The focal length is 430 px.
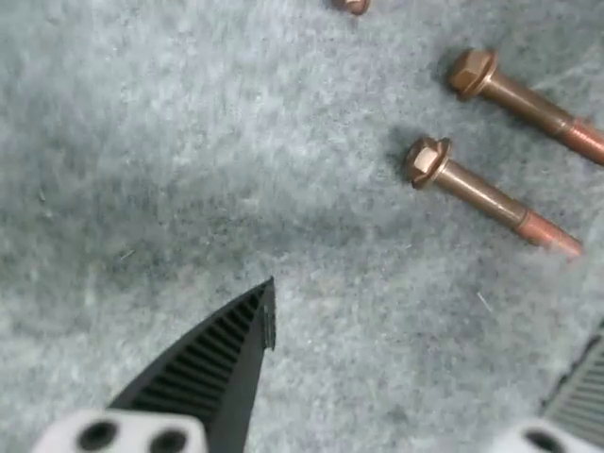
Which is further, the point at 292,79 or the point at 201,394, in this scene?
the point at 292,79

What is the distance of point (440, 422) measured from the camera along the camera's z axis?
0.156m

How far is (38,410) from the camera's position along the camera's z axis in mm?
145

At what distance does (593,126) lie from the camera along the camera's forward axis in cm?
16.9

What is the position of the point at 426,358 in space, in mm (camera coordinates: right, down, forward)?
(46, 49, 158)

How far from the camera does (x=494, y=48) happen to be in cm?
16.8

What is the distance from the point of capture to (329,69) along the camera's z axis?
0.529 ft

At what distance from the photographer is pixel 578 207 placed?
167 mm

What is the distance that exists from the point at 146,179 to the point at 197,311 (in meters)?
0.051

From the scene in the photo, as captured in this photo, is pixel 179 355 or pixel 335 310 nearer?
pixel 179 355

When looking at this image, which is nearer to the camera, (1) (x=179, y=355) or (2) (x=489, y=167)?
(1) (x=179, y=355)

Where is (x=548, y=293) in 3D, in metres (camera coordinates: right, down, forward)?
(0.094, 0.026, 0.164)

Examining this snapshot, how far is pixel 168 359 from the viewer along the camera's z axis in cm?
9.4

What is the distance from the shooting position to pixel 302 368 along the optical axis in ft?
0.506

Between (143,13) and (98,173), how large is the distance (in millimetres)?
61

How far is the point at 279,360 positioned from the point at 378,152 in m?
0.085

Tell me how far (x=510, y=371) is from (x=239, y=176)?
0.124 metres

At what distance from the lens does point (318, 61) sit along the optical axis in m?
0.161

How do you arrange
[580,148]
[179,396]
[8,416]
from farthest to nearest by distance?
[580,148], [8,416], [179,396]

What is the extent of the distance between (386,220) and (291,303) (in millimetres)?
47

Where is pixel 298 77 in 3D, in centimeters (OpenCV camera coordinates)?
(-0.2, -5.6, 16.0)

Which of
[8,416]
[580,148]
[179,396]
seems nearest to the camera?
[179,396]

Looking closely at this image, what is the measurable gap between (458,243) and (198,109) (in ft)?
0.356
